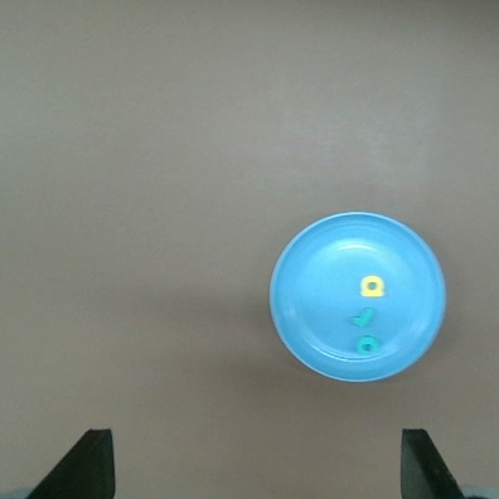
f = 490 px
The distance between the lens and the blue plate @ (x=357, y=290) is 22.8 inches.
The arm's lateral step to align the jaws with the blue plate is 3.5 inches right.
